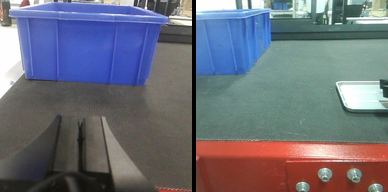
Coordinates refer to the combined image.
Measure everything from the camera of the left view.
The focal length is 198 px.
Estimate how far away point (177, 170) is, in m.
0.267
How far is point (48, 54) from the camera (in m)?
0.487
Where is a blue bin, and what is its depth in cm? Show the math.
Pixel: (86, 44)
Opposite edges: (18, 38), (155, 47)
Span in pixels = sqrt((155 - 18)**2 + (47 - 38)**2) = 137 px
True span ~ 32.8 cm
Distance = focal length * true span / span in pixels = 198 * 32.8 / 137 = 47.4 cm
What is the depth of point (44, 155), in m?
0.078
